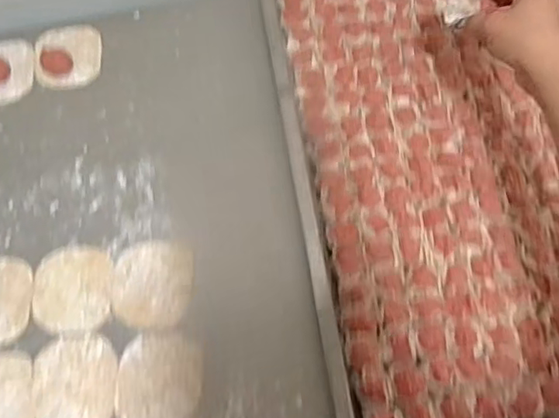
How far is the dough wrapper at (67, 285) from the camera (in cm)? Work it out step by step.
Edges: (72, 246), (72, 333)
Real size ≈ 8.5 cm
Size in pixels = 333 − 246 = 87 px
Focal length ≈ 600 px
Distance from the camera = focal length × real size / size in pixels = 600 × 8.5 / 87 = 58.6 cm
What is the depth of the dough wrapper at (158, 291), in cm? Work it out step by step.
Edges: (153, 240), (153, 330)
Real size ≈ 8.8 cm
Size in pixels = 330 − 240 = 90 px
Distance from the camera = focal length × real size / size in pixels = 600 × 8.8 / 90 = 58.7 cm
